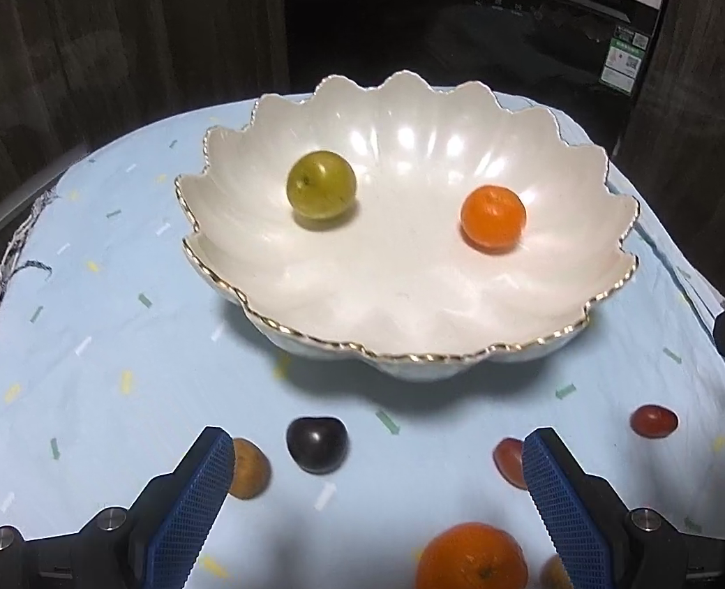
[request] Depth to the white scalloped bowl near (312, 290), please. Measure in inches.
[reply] ~10 in
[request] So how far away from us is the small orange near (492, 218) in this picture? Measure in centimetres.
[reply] ~26 cm
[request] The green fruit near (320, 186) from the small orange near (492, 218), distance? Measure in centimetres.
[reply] ~11 cm
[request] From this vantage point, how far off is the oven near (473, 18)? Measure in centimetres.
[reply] ~48 cm
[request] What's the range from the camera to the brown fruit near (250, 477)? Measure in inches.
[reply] ~7 in
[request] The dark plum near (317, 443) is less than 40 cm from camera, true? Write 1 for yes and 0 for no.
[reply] 1
